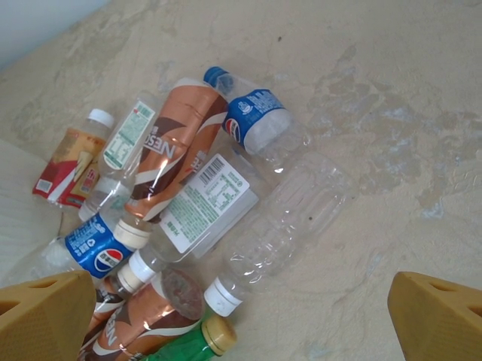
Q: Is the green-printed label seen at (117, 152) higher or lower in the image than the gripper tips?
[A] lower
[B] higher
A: [B] higher
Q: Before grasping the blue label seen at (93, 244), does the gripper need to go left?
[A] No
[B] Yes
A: [B] Yes
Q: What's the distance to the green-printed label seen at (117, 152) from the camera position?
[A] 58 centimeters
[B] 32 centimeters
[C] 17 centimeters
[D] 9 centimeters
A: [B] 32 centimeters
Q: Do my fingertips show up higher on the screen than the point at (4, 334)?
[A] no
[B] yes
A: [B] yes
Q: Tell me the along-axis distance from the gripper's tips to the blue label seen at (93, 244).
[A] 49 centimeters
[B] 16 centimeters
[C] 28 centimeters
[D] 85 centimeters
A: [B] 16 centimeters
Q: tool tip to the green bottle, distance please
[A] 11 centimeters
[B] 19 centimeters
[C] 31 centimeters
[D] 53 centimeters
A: [B] 19 centimeters
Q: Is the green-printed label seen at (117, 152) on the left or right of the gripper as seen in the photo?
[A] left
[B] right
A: [A] left
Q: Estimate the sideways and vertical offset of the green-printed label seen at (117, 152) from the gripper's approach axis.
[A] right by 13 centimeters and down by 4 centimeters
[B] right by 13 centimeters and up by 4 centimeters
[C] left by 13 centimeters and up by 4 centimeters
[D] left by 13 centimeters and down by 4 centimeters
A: [D] left by 13 centimeters and down by 4 centimeters
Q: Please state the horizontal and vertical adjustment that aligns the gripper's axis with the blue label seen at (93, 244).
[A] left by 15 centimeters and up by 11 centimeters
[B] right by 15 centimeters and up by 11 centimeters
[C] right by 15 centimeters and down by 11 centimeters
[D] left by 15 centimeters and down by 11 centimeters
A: [D] left by 15 centimeters and down by 11 centimeters
